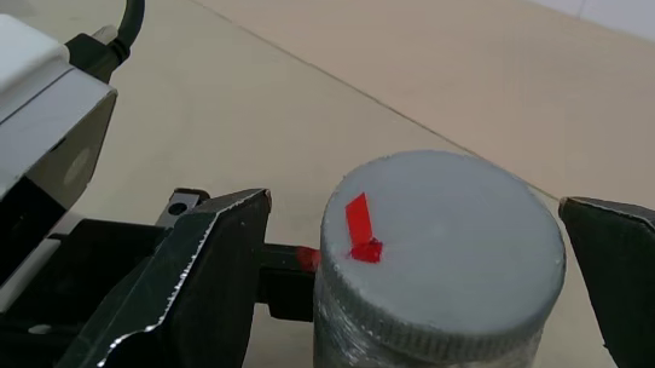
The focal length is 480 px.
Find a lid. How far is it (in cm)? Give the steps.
Pixel: (463, 281)
Opposite edges: (322, 256), (563, 256)
Size in the image = 563 - 322 = 241 px
Physical size ≈ 4.7 cm
Depth = focal length · physical size / size in the image = 480 · 4.7 / 241 = 9.4 cm
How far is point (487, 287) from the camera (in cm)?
8.5
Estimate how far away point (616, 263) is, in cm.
8.1
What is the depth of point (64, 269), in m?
0.115
